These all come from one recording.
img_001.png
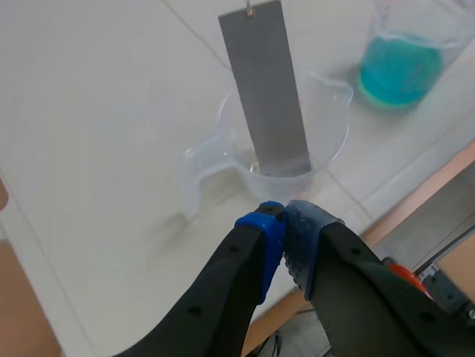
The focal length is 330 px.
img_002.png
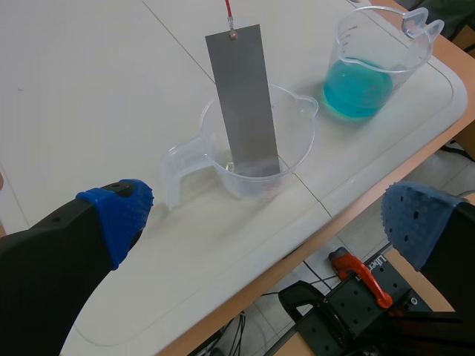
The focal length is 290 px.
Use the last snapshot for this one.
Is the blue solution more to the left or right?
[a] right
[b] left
[a] right
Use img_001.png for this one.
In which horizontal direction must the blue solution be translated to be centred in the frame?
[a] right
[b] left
[b] left
